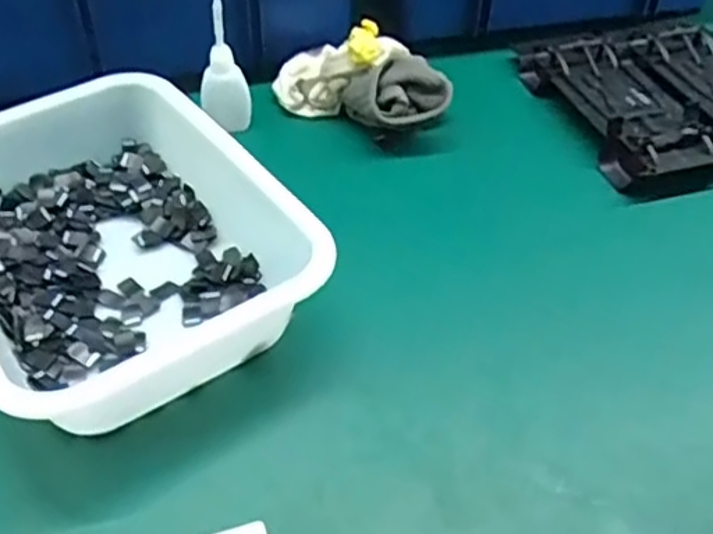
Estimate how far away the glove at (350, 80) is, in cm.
59.6
